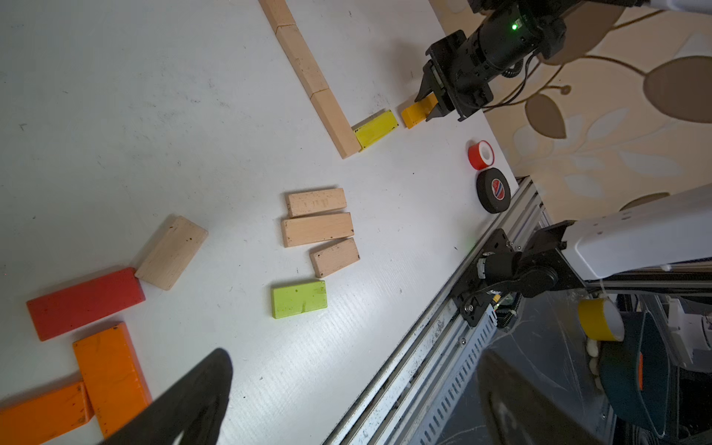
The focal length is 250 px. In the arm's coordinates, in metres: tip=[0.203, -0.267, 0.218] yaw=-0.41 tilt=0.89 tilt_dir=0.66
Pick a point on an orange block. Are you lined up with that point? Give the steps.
Orange block: pixel (119, 396)
Going straight down, the gripper lands at: (257, 322)
Gap right in the image ≈ -0.099 m
Gap up in the image ≈ -0.046 m
Image right, in the arm's axes = (cos(yaw), sin(yaw)) = (cos(-0.41), sin(-0.41)) = (0.917, -0.399)
Image up, in the arm's axes = (-sin(yaw), cos(yaw)) = (0.399, 0.917)
Move = gap right × image right + gap up × image up = -0.099 × (0.917, -0.399) + (-0.046) × (0.399, 0.917) = (-0.109, -0.003) m
New position = tip + move = (0.203, -0.267) + (-0.109, -0.003) = (0.094, -0.270) m
Distance to move = √((-0.109)² + (-0.003)²) = 0.109 m
Lined up (within 0.02 m)? 0.109 ≥ 0.02, so no
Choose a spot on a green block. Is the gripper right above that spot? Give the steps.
Green block: pixel (300, 299)
Going straight down, the gripper lands at: (257, 322)
Gap right in the image ≈ 0.040 m
Gap up in the image ≈ 0.022 m
Image right, in the arm's axes = (cos(yaw), sin(yaw)) = (cos(-0.41), sin(-0.41)) = (0.917, -0.399)
Image up, in the arm's axes = (-sin(yaw), cos(yaw)) = (0.399, 0.917)
Move = gap right × image right + gap up × image up = 0.040 × (0.917, -0.399) + 0.022 × (0.399, 0.917) = (0.045, 0.004) m
New position = tip + move = (0.203, -0.267) + (0.045, 0.004) = (0.248, -0.263) m
Distance to move = √(0.045² + 0.004²) = 0.045 m
Lined up (within 0.02 m)? 0.045 ≥ 0.02, so no
